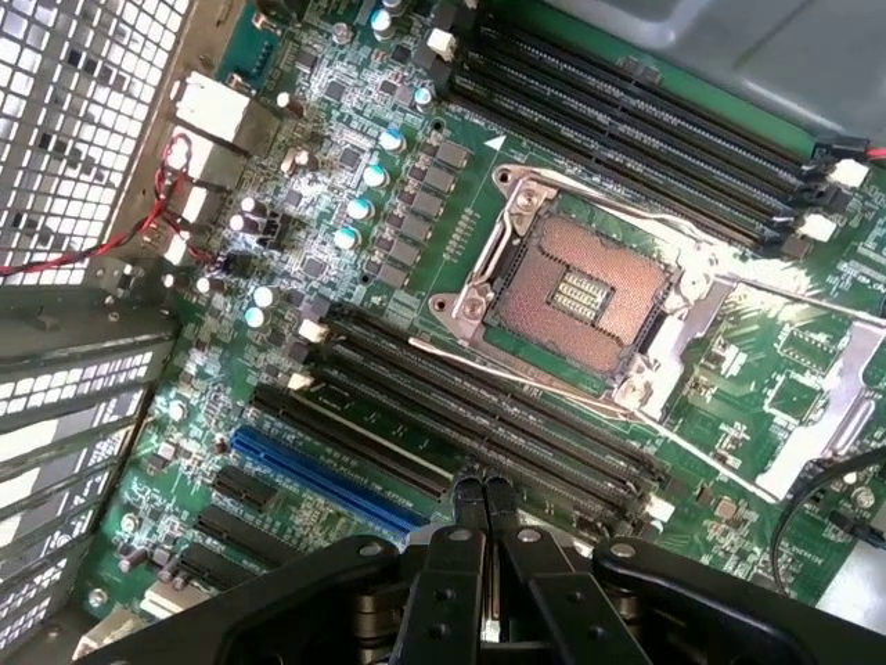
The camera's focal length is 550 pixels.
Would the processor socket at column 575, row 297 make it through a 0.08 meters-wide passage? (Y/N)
Y.
